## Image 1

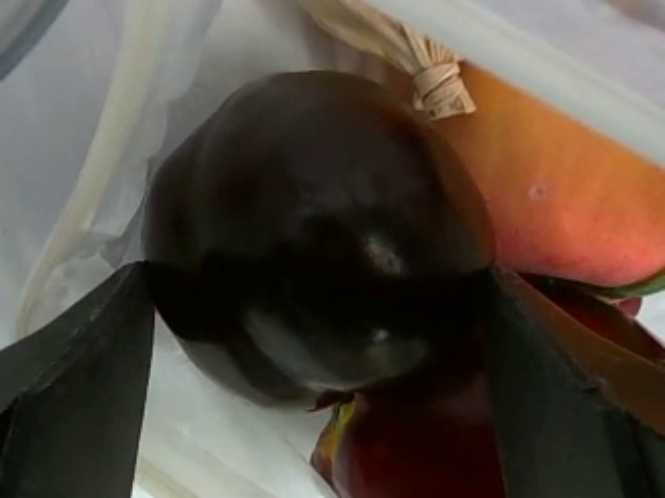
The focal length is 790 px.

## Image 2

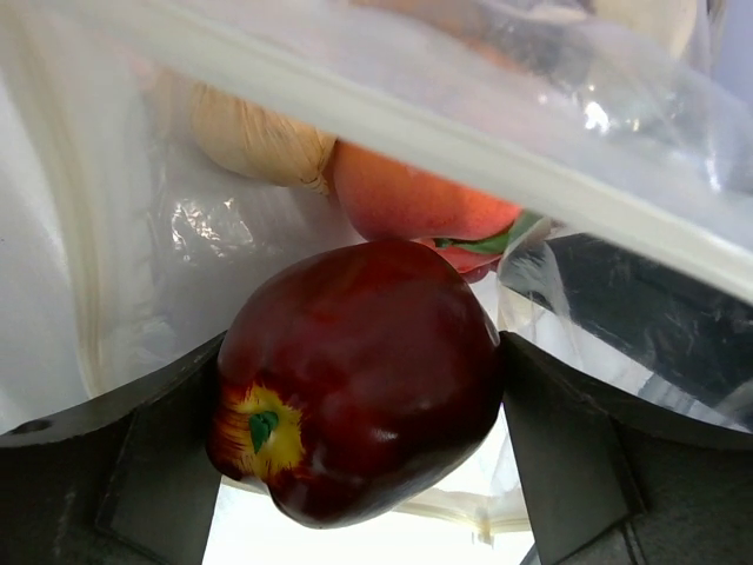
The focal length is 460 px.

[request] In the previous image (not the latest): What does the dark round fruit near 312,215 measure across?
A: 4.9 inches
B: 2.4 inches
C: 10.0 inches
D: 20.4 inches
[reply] B
